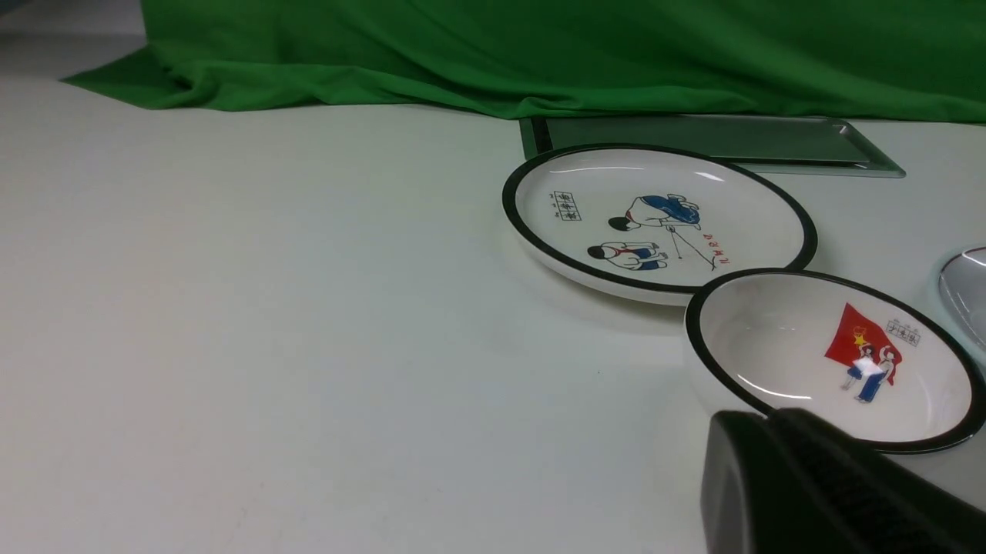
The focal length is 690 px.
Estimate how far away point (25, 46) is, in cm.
69.2
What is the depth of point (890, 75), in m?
0.63
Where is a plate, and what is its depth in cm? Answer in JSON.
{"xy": [645, 220], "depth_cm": 45.5}
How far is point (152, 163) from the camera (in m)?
0.50
